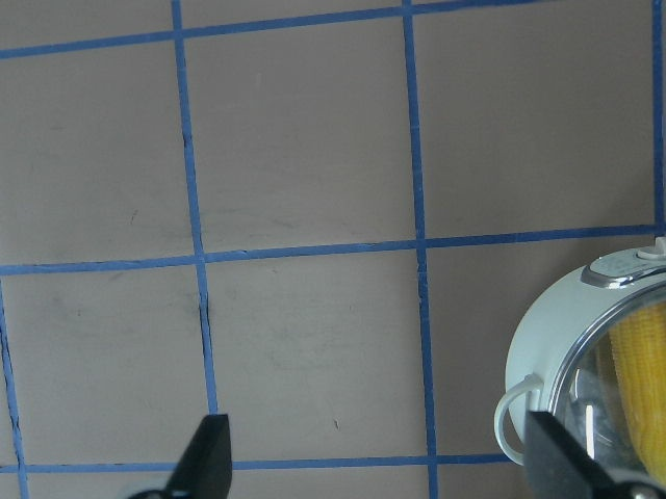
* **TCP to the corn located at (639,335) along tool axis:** 24.5 centimetres
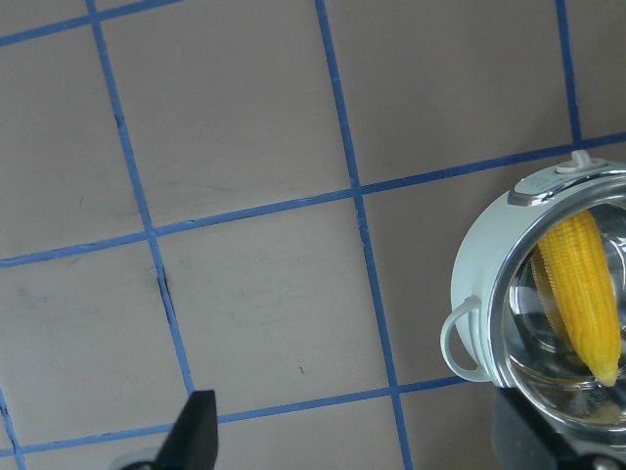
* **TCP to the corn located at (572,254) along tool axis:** 24.9 centimetres
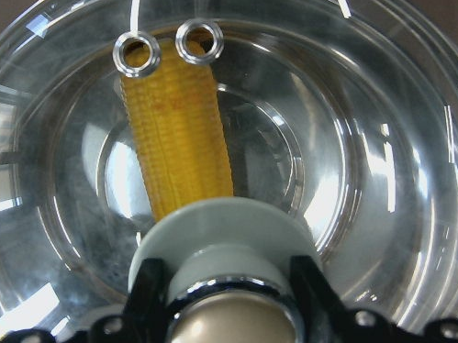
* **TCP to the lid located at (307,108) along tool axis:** 11.2 centimetres
